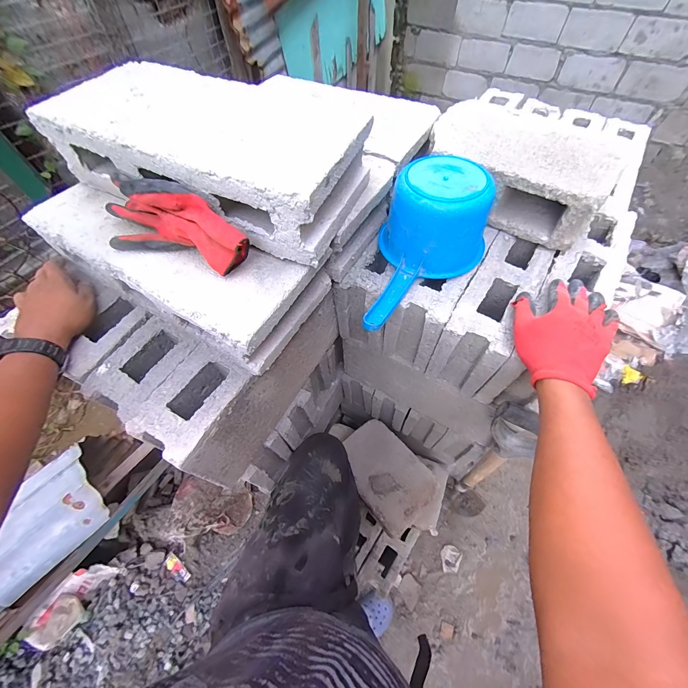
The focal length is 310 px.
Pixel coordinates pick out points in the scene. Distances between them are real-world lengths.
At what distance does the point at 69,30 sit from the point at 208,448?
1.47 meters

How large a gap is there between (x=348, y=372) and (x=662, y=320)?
5.793 ft

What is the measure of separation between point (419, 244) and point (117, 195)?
44.2cm

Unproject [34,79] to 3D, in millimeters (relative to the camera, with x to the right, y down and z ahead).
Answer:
(-1020, -873, 1019)

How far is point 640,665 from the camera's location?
20.0 centimetres

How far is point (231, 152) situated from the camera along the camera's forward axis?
333mm

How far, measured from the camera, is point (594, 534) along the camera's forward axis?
0.839 feet

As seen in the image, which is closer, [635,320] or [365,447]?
[365,447]

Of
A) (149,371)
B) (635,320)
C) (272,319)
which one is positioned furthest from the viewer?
(635,320)

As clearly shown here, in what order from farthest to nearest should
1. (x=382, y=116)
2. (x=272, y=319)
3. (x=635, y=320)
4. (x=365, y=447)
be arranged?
(x=635, y=320)
(x=365, y=447)
(x=382, y=116)
(x=272, y=319)

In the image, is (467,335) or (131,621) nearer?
(467,335)

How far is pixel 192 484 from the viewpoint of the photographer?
130.4 cm

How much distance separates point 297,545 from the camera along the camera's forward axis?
1.768 ft

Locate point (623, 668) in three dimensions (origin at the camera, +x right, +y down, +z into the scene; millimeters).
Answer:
(184, 213, 203)

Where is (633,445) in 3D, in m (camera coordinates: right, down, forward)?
(1.324, 0.463, 1.414)

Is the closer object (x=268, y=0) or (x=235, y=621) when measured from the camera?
(x=235, y=621)

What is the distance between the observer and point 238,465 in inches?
19.70

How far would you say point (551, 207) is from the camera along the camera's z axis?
0.50m

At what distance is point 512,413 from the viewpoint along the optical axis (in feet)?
1.65

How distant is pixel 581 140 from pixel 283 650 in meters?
0.78

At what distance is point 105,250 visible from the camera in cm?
39.3

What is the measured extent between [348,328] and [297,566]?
43.0 centimetres

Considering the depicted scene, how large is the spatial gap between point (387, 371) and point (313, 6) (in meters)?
2.08
